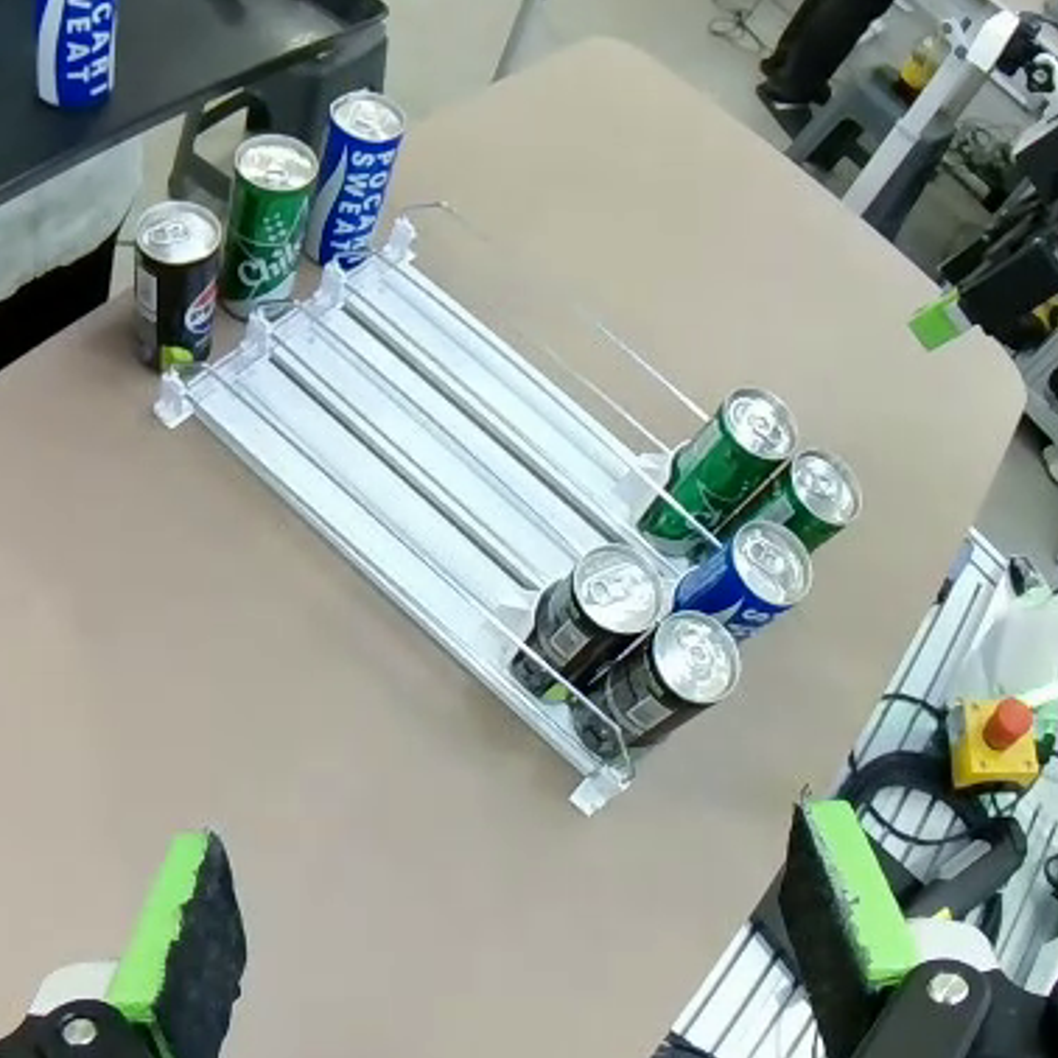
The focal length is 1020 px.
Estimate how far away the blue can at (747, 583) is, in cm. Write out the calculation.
Physical size ~ 5.1 cm
Edges: (716, 548), (777, 617)
Apparent size = sqrt((777 - 716)**2 + (617 - 548)**2) = 92 px
Depth = focal length * physical size / apparent size = 1020 * 5.1 / 92 = 56.5 cm
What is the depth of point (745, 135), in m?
0.97
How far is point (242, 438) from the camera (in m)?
0.64
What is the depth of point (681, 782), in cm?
62.5
